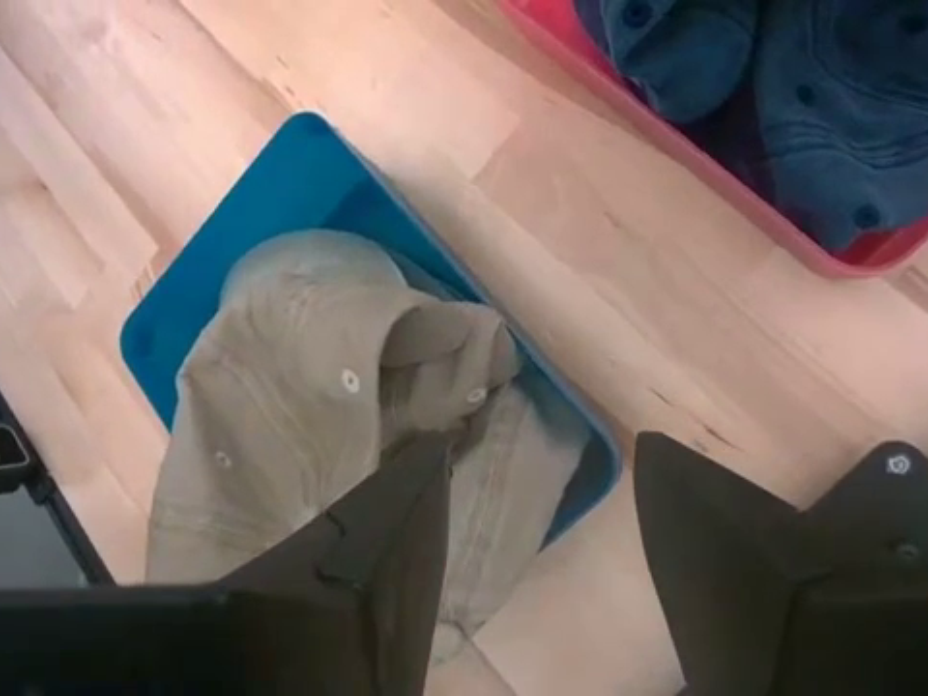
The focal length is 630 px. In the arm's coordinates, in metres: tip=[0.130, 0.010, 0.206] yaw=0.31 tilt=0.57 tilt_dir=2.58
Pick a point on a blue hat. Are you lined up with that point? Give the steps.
Blue hat: at (882, 97)
Spot straight below the gripper: (679, 420)
Gap right in the image ≈ 0.088 m
Gap up in the image ≈ 0.138 m
Image right, in the arm's axes = (cos(yaw), sin(yaw)) = (cos(0.31), sin(0.31)) = (0.952, 0.305)
Image up, in the arm's axes = (-sin(yaw), cos(yaw)) = (-0.305, 0.952)
Move = gap right × image right + gap up × image up = 0.088 × (0.952, 0.305) + 0.138 × (-0.305, 0.952) = (0.042, 0.158) m
Goal = tip + move = (0.130, 0.010) + (0.042, 0.158) = (0.172, 0.168) m
Length of the move = √(0.042² + 0.158²) = 0.163 m
Lined up (within 0.02 m)? 0.163 ≥ 0.02, so no
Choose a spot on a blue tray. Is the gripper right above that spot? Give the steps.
Blue tray: at (310, 186)
Spot straight below the gripper: (679, 420)
Gap right in the image ≈ -0.196 m
Gap up in the image ≈ 0.131 m
Image right, in the arm's axes = (cos(yaw), sin(yaw)) = (cos(0.31), sin(0.31)) = (0.952, 0.305)
Image up, in the arm's axes = (-sin(yaw), cos(yaw)) = (-0.305, 0.952)
Move = gap right × image right + gap up × image up = -0.196 × (0.952, 0.305) + 0.131 × (-0.305, 0.952) = (-0.227, 0.065) m
Goal = tip + move = (0.130, 0.010) + (-0.227, 0.065) = (-0.097, 0.075) m
Length of the move = √((-0.227)² + 0.065²) = 0.236 m
Lined up (within 0.02 m)? 0.236 ≥ 0.02, so no
